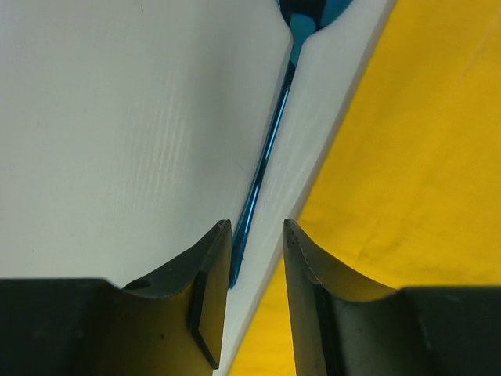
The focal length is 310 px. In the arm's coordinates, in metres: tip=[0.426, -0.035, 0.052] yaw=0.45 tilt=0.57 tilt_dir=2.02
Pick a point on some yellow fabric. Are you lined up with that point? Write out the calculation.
Yellow fabric: at (404, 203)
Going straight down, the gripper lands at: (257, 204)
Error right in the picture ≈ 0.084 m
Error up in the picture ≈ 0.002 m
Picture right, in the arm's axes = (cos(yaw), sin(yaw)) = (cos(0.45), sin(0.45)) = (0.900, 0.435)
Picture up, in the arm's axes = (-sin(yaw), cos(yaw)) = (-0.435, 0.900)
Move = error right * picture right + error up * picture up = 0.084 * (0.900, 0.435) + 0.002 * (-0.435, 0.900) = (0.075, 0.038) m
New position = tip + move = (0.426, -0.035) + (0.075, 0.038) = (0.501, 0.003) m
Length of the move = sqrt(0.075^2 + 0.038^2) = 0.084 m
Lined up (within 0.02 m)? 0.084 >= 0.02, so no
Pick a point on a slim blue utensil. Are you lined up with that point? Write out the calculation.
Slim blue utensil: at (305, 16)
Going straight down, the gripper lands at: (257, 204)
Error right in the picture ≈ 0.024 m
Error up in the picture ≈ 0.098 m
Picture right, in the arm's axes = (cos(yaw), sin(yaw)) = (cos(0.45), sin(0.45)) = (0.900, 0.435)
Picture up, in the arm's axes = (-sin(yaw), cos(yaw)) = (-0.435, 0.900)
Move = error right * picture right + error up * picture up = 0.024 * (0.900, 0.435) + 0.098 * (-0.435, 0.900) = (-0.021, 0.099) m
New position = tip + move = (0.426, -0.035) + (-0.021, 0.099) = (0.405, 0.064) m
Length of the move = sqrt((-0.021)^2 + 0.099^2) = 0.101 m
Lined up (within 0.02 m)? 0.101 >= 0.02, so no
